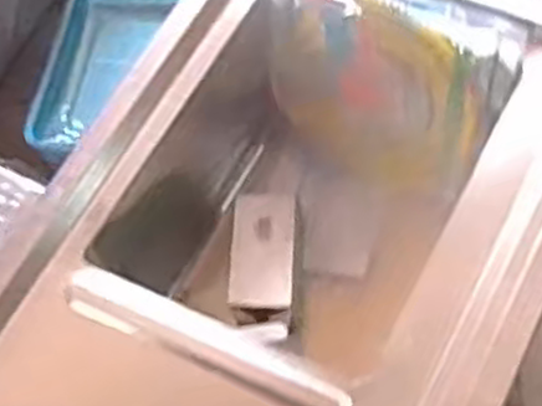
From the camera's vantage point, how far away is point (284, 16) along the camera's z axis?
3.428ft

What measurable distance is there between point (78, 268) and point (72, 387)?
0.115 meters

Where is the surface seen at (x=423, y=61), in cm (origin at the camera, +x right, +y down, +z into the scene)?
(16.5, -15.3, 99.3)

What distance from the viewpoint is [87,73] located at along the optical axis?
174.8 cm

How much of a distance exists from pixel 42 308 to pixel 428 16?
49.0 cm

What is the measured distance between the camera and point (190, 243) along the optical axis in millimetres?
1093

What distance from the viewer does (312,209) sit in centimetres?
110.6

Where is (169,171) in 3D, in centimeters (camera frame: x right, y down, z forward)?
(-11.3, -3.4, 106.9)

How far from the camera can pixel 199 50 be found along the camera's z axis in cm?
101.9

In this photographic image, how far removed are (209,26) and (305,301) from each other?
1.074 feet

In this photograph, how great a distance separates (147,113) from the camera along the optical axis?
98.2 cm

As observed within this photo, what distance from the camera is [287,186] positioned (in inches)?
45.22

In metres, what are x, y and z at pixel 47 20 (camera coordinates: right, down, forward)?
(-0.463, -0.380, 2.047)

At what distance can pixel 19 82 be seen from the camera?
201.0 cm

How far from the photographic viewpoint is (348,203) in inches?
42.97
